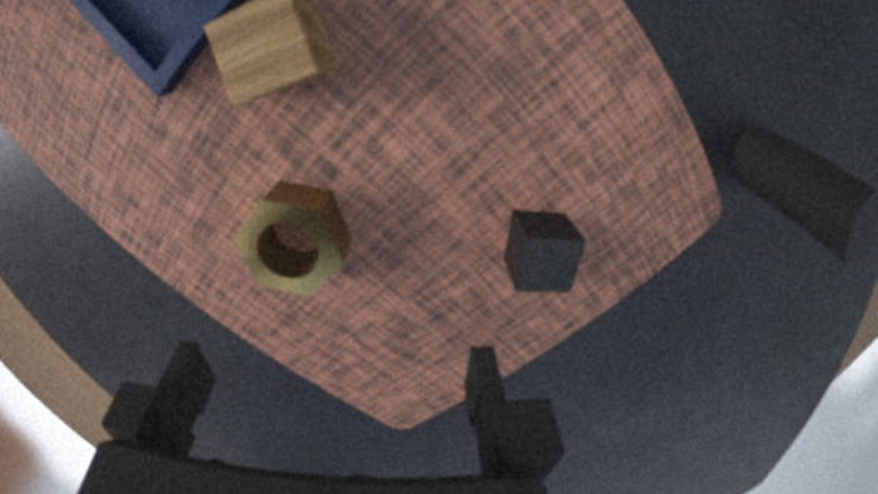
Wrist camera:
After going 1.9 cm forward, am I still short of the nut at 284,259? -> Yes.
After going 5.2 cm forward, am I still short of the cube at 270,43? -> No.
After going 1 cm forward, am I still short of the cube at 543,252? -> Yes.
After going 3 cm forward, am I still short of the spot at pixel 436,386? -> Yes.
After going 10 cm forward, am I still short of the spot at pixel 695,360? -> No.
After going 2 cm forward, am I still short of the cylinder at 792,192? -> No.
